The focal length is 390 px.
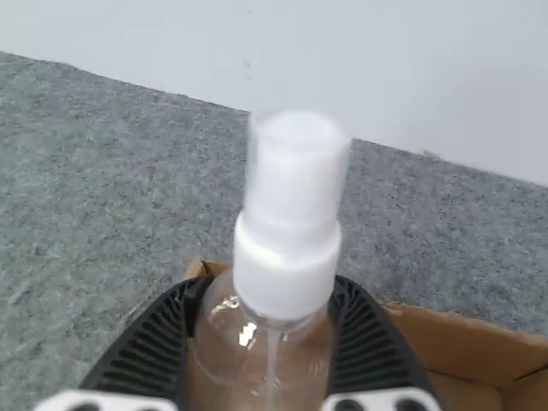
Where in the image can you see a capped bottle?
[287,248]

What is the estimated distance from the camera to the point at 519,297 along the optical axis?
239 millimetres

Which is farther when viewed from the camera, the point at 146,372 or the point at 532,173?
the point at 532,173

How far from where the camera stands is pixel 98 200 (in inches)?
9.78

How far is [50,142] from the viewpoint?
0.894 ft

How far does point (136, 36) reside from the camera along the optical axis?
0.955ft

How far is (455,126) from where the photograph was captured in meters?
0.296

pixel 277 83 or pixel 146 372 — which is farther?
pixel 277 83

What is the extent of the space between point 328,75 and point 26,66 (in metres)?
0.252

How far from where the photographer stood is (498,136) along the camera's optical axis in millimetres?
293

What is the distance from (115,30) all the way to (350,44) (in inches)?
6.88

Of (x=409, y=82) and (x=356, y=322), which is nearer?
(x=356, y=322)

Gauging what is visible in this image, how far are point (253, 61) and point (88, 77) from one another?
143 mm

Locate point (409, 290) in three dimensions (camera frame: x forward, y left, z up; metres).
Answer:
(0.236, -0.078, -0.052)

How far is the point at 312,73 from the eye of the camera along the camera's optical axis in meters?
0.284

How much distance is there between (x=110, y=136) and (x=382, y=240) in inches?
8.11

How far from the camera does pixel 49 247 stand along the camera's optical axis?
226mm

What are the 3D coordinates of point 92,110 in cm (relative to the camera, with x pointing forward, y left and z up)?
(29.5, 14.5, 7.3)
